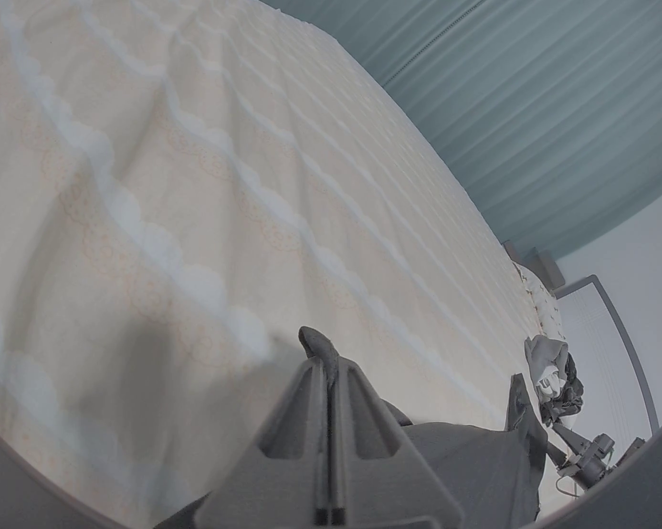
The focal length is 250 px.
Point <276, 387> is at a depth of 11.3 cm.
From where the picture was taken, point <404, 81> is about 112.2 cm away.
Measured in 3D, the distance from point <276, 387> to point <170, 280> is 6.9 cm.
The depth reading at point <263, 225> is 14.5 cm.
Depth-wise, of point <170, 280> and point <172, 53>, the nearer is point <170, 280>.
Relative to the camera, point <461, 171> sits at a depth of 135.8 cm.
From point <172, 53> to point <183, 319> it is 22.2 cm.
